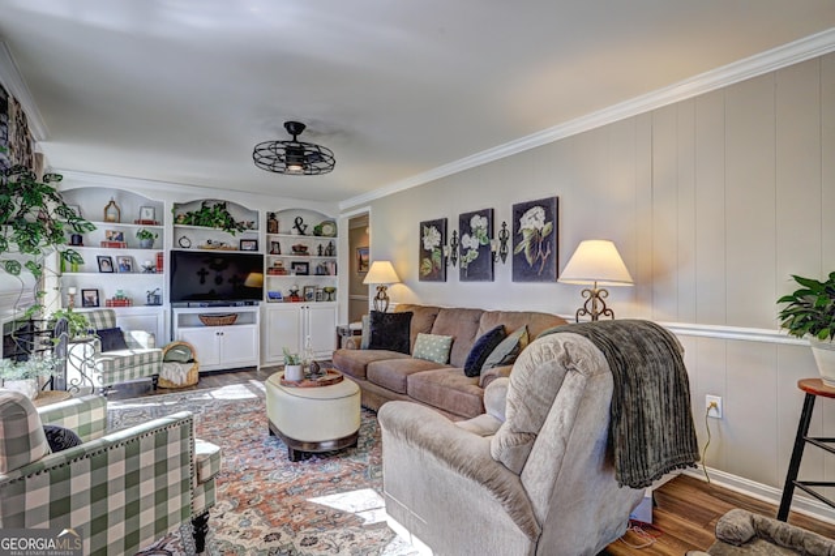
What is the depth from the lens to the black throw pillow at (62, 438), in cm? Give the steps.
Edge pixels: (46, 438), (80, 439)
True size across the view ≈ 12.0 cm
Apparent size = sqrt((80 - 46)^2 + (439 - 438)^2) = 34 px
Focal length ≈ 430 px
Distance from the camera = focal length * true size / apparent size = 430 * 12.0 / 34 = 151.8 cm
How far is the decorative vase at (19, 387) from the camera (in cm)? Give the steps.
Edge pixels: (3, 381), (37, 394)
True size across the view ≈ 20.8 cm
Apparent size = sqrt((37 - 3)^2 + (394 - 381)^2) = 36 px
Distance from the camera = focal length * true size / apparent size = 430 * 20.8 / 36 = 248.4 cm
